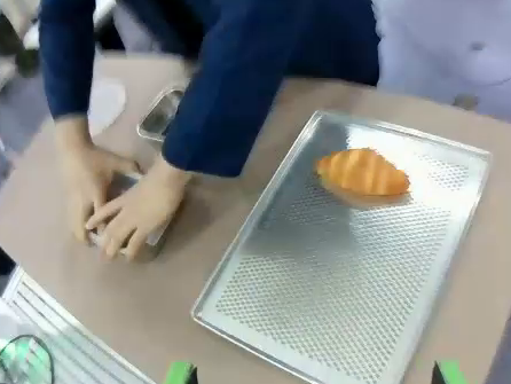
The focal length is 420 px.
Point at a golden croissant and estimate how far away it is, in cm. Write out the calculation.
Location: (363, 173)
Endpoints: (316, 172), (405, 172)
Apparent size = 405 − 316 = 89 px
True size ≈ 13.2 cm
Distance = focal length × true size ÷ apparent size = 420 × 13.2 ÷ 89 = 62.3 cm
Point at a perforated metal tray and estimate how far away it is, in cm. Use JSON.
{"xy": [335, 288], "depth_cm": 56.0}
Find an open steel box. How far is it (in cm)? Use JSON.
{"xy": [162, 111], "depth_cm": 76.5}
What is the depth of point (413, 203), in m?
0.587
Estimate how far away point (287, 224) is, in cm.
62.3
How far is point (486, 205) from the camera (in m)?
0.558
